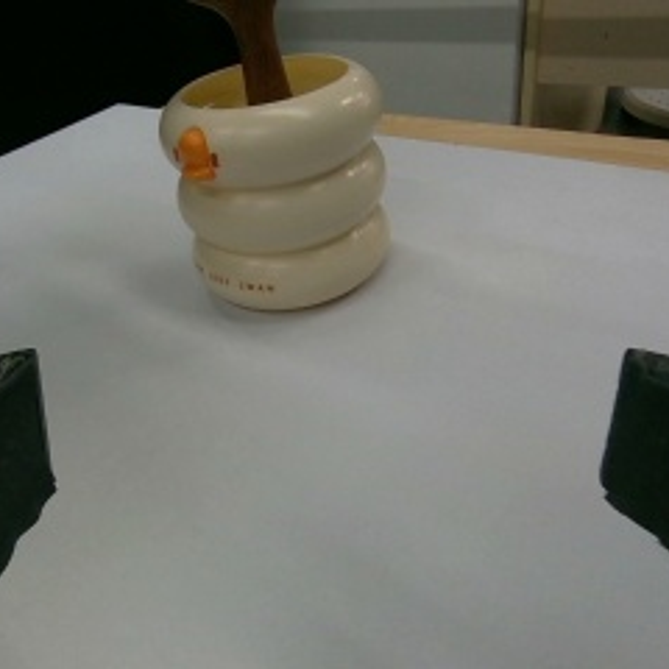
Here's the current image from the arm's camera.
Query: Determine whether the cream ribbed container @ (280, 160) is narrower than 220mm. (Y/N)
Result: Y
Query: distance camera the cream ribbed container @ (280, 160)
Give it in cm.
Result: 24.8cm
